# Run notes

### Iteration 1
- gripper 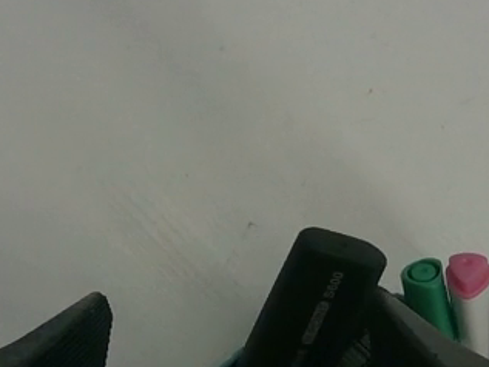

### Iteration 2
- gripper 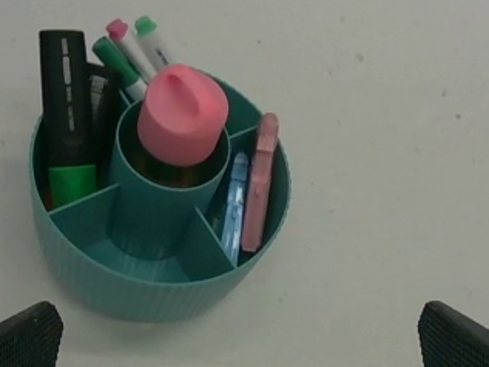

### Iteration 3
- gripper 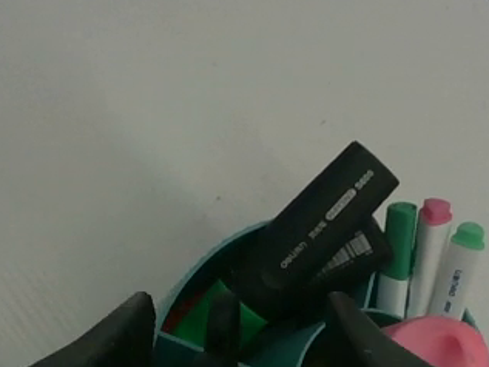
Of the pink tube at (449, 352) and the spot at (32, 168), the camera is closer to the pink tube at (449, 352).
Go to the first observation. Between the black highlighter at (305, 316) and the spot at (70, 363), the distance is 6cm.
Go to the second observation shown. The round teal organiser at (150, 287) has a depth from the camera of 31cm.
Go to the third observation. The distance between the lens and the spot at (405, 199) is 38cm.
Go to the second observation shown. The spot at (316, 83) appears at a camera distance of 54cm.
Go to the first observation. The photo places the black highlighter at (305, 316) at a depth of 16cm.
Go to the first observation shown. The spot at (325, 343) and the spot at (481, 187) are 17cm apart.
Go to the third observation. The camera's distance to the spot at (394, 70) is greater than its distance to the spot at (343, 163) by 20cm.
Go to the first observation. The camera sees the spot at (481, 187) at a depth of 30cm.
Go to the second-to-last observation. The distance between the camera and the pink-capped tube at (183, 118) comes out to 29cm.
